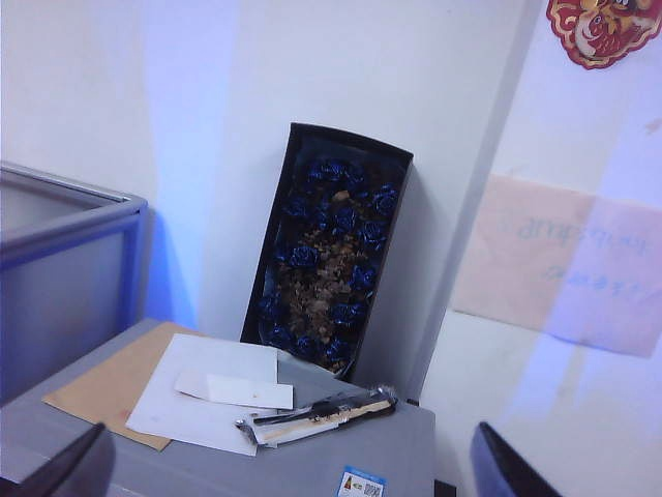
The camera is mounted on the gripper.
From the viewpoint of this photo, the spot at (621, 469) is 74 cm away.
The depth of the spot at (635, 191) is 64 cm.
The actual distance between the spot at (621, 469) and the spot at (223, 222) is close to 82 cm.
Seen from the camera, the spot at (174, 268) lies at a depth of 100 cm.
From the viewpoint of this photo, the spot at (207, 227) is 96 cm away.
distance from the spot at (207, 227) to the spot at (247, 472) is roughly 59 cm
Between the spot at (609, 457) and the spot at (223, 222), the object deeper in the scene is the spot at (223, 222).
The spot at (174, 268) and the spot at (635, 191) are 84 cm apart.
